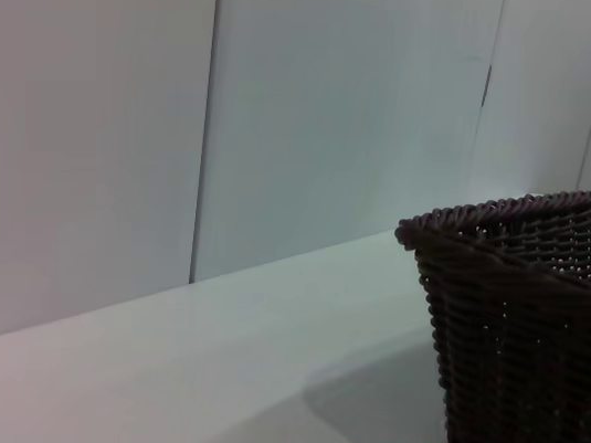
Q: Which of point column 551, row 232 or point column 60, row 209 is the shorter distance from the camera?
A: point column 60, row 209
Q: Who's farther from the camera here, point column 331, row 41 or point column 365, row 242?
A: point column 365, row 242
Q: For this image, determine the depth of point column 403, row 269. I need it in centimeters.
A: 69.1 cm
